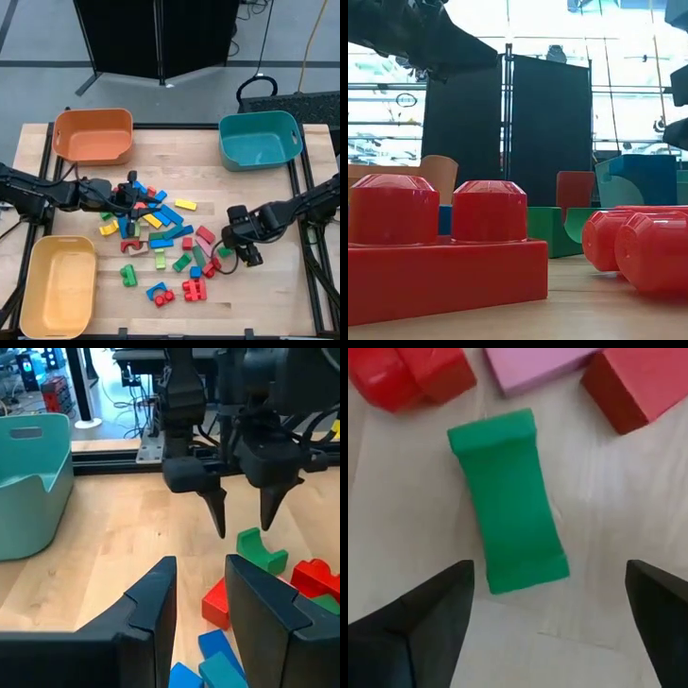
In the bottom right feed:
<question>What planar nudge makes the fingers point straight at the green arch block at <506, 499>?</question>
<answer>left 0.6 inches / up 0.9 inches</answer>
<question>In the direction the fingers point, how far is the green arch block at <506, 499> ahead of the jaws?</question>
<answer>0.6 inches</answer>
